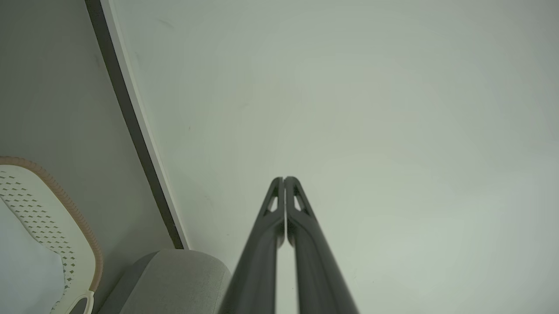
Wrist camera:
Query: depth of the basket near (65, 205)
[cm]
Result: 34.0
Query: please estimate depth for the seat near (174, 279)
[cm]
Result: 57.9
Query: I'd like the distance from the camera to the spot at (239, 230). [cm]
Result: 89.5
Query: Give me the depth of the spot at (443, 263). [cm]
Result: 96.1
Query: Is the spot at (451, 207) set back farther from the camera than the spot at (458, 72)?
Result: yes
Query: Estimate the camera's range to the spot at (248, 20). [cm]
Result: 51.1
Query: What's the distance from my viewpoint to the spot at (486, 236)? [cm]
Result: 85.4
